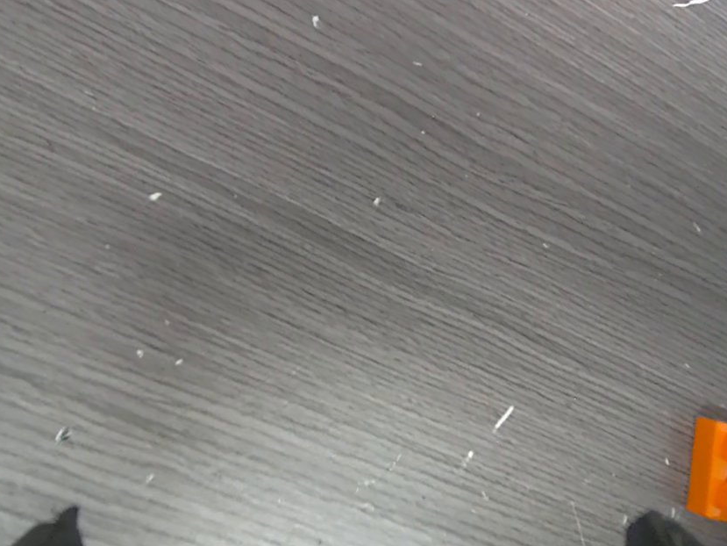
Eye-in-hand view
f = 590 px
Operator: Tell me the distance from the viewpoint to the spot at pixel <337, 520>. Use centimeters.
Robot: About 18.2 cm
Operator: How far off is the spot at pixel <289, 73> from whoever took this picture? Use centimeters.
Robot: About 18.0 cm
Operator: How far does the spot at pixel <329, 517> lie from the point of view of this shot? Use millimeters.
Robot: About 182 mm
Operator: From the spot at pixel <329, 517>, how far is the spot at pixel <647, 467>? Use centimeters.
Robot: About 11.9 cm
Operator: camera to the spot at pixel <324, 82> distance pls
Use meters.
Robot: About 0.184 m
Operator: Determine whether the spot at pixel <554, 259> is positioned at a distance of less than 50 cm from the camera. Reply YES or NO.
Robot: YES
